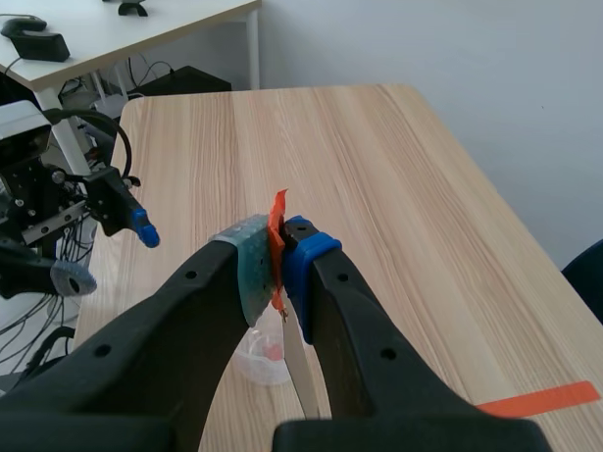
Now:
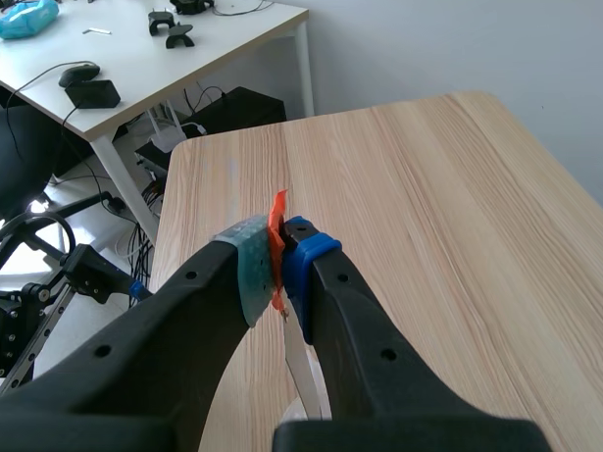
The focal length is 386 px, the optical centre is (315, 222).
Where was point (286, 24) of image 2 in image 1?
[240, 8]
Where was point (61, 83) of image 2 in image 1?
[3, 33]
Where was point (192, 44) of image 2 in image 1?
[146, 14]
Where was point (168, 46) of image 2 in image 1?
[120, 13]
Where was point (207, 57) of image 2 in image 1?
[161, 28]
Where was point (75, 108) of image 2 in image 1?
[19, 57]
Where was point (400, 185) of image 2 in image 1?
[332, 151]
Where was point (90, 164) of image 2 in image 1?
hidden
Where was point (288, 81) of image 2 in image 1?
[237, 65]
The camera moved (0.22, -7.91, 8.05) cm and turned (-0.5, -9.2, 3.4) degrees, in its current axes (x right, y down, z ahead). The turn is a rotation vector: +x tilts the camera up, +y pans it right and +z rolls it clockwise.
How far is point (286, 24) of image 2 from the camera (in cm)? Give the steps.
Match in image 1: (240, 8)
Lens distortion: small
Without the rotation = (240, 8) rotated by (0.5, 9.2, -3.4) degrees = (290, 11)
Shift in y = 11 - 24 = -13 px
Pixels from centre = 11 - 222 = -211 px
Depth = (focal length * move down - pixels from centre * move ahead) / shift = (386 * (-7.91) - (-211) * 8.05) / (-13) = (-3053.26 - (-1698.55)) / (-13) = -1354.71 / (-13) = 104.2 cm
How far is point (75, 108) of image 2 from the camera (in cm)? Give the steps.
Match in image 1: (19, 57)
Lens distortion: small
Without the rotation = (19, 57) rotated by (0.5, 9.2, -3.4) degrees = (98, 84)
Shift in y = 84 - 108 = -24 px
Pixels from centre = 84 - 222 = -138 px
Depth = (focal length * move down - pixels from centre * move ahead) / shift = (386 * (-7.91) - (-138) * 8.05) / (-24) = (-3053.26 - (-1110.9)) / (-24) = -1942.36 / (-24) = 80.9 cm
